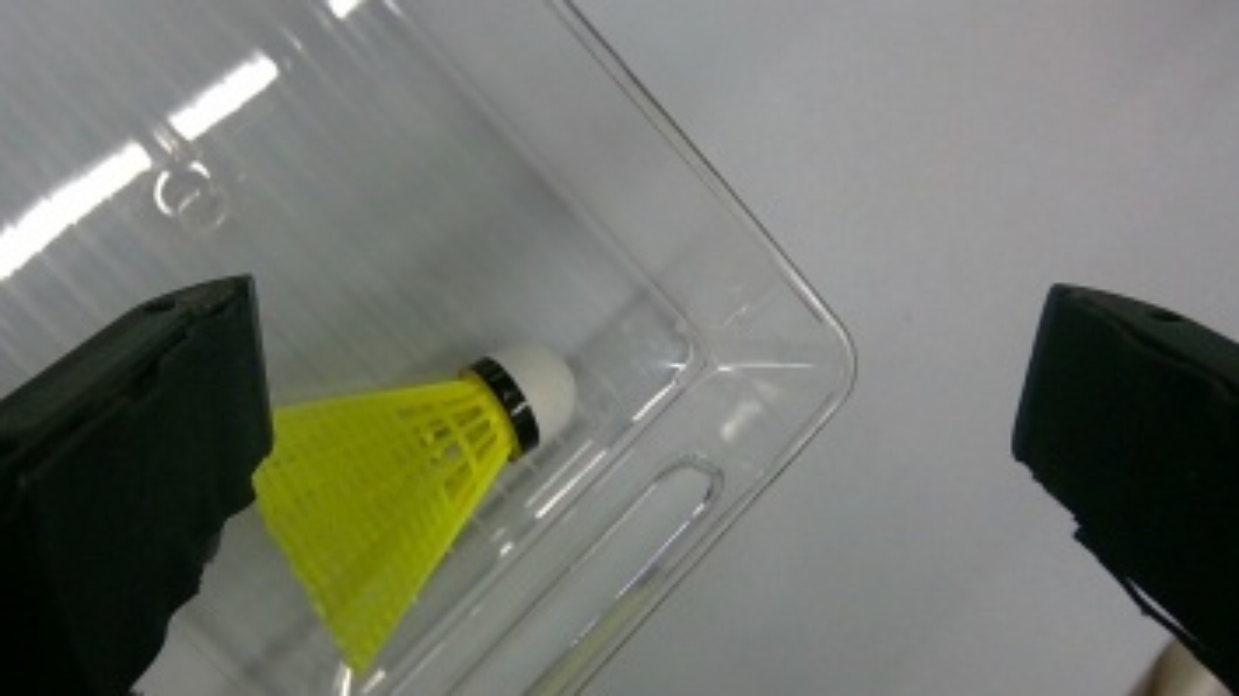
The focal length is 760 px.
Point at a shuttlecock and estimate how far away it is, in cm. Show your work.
Position in the image: (400, 498)
Opposite edges: (321, 402), (464, 519)
Span in pixels = sqrt((464 - 321)^2 + (519 - 402)^2) = 185 px
Real span ≈ 4.4 cm
Distance = focal length * real span / span in pixels = 760 * 4.4 / 185 = 18.1 cm
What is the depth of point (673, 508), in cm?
21.9
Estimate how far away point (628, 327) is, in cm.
21.7
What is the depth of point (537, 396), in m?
0.185
